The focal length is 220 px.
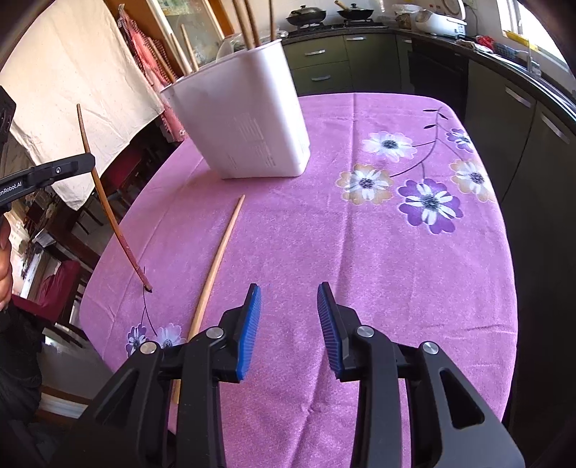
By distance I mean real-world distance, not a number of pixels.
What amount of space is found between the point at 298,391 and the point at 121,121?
4.390 ft

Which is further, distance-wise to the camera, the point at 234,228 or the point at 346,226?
the point at 234,228

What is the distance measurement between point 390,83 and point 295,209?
1777 millimetres

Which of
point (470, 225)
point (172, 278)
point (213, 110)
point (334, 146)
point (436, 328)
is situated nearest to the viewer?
point (436, 328)

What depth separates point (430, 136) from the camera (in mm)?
241

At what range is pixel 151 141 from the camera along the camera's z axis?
1720mm

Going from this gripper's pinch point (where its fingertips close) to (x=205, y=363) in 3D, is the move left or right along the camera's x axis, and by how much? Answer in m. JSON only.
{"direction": "left", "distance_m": 0.027}

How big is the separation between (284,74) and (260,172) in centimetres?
12.7

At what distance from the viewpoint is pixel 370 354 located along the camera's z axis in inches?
2.49

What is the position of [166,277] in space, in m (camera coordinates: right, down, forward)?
(-0.142, 0.047, 0.233)

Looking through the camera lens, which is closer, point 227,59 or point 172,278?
point 227,59

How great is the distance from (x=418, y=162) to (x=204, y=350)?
0.905 ft

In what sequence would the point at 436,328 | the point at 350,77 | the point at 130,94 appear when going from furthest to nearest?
1. the point at 350,77
2. the point at 130,94
3. the point at 436,328

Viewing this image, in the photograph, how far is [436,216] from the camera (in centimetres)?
17.7

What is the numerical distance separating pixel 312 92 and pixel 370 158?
1.609 meters

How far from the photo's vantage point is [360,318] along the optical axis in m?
0.152

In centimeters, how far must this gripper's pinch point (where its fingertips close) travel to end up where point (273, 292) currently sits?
5.9

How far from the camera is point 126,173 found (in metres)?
1.371

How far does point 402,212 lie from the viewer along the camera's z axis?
19.1cm

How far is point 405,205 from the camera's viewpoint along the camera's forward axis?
0.195 metres

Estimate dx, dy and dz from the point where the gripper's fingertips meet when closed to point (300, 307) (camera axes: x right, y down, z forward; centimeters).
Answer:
(1.0, 2.0, 4.3)

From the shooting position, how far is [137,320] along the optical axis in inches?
8.25

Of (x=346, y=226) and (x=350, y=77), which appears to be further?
(x=350, y=77)

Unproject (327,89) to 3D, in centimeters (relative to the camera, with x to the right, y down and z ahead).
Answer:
(32.1, -115.6, 143.2)

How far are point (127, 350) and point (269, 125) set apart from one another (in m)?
0.303

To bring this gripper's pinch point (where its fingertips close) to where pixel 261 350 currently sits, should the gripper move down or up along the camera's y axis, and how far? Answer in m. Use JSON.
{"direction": "down", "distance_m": 0.053}

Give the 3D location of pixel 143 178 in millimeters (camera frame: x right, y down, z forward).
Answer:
(-1575, -648, 2018)
